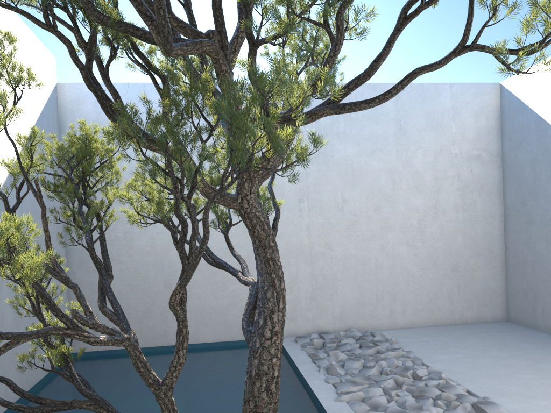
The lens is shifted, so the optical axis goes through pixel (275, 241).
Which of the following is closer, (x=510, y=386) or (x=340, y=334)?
(x=510, y=386)

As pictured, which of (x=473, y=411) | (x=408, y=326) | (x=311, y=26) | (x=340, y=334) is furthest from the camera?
(x=408, y=326)

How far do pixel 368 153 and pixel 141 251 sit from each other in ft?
8.76

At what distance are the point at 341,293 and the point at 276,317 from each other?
3.20 meters

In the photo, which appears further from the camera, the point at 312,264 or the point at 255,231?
the point at 312,264

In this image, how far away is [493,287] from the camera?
5.52m

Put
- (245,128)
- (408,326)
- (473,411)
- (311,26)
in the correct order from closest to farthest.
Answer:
(245,128) → (311,26) → (473,411) → (408,326)

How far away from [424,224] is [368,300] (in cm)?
107

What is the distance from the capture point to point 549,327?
4851 millimetres

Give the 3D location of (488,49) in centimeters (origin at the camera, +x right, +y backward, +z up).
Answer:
(61, -135, 54)

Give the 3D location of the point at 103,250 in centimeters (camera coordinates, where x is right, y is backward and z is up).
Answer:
(-88, -244, -5)

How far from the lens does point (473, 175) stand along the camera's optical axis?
17.9ft

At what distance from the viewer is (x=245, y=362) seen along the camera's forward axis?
4.44 meters

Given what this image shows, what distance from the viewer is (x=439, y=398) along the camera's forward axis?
10.4ft

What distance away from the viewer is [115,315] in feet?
7.41

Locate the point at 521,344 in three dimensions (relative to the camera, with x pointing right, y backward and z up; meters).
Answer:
(2.29, -4.44, -0.97)

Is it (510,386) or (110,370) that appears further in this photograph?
(110,370)

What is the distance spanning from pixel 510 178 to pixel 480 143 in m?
0.52

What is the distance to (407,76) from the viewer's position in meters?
1.47

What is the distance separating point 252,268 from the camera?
202 inches

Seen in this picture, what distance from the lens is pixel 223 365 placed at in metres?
4.36

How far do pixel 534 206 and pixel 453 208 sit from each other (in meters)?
0.81

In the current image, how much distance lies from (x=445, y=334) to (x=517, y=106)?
2.60 metres
